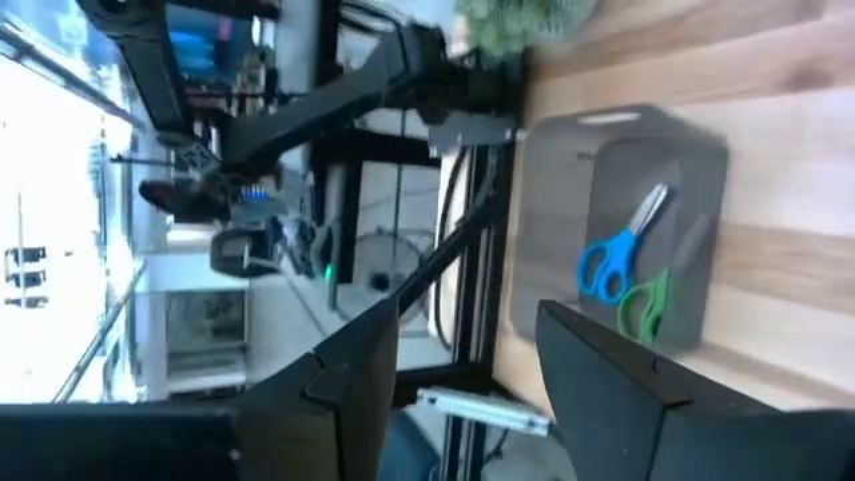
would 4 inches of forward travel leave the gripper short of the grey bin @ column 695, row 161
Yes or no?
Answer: Yes
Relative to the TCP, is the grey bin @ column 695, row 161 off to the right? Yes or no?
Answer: Yes
